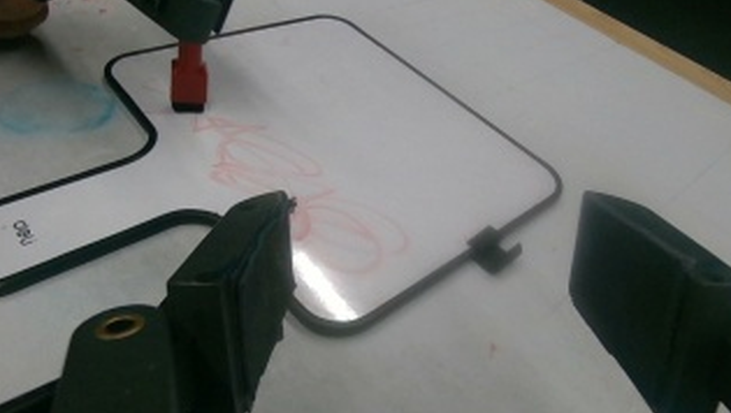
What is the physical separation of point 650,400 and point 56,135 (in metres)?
0.25

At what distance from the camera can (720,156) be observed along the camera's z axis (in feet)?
1.02

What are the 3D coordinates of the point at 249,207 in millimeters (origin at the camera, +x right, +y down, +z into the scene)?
(-21, 0, 94)

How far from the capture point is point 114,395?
0.06 meters

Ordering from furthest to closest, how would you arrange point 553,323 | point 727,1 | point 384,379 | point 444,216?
point 727,1, point 444,216, point 553,323, point 384,379

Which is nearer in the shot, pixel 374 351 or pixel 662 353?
pixel 662 353

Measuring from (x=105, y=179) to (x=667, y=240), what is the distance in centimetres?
20.7

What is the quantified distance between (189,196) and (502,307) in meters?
0.14

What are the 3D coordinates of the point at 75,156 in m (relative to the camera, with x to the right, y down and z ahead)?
(-0.126, -0.022, 0.226)

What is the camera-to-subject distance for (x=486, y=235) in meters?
0.22

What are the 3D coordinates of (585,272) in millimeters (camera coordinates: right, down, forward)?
(43, 13, 95)

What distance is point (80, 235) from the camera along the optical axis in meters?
0.19

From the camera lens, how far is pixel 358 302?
18.9 cm

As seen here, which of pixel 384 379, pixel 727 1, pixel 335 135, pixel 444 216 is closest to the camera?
pixel 384 379

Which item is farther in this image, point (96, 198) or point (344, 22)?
point (344, 22)

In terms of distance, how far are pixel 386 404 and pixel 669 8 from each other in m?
1.87

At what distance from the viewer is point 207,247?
80 mm

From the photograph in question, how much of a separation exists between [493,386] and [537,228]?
0.293 ft

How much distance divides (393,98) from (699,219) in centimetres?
18.1

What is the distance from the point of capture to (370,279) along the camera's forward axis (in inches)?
7.75

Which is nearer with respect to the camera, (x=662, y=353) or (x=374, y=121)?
(x=662, y=353)

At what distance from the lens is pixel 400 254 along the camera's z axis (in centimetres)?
20.8

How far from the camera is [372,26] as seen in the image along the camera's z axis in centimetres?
35.6
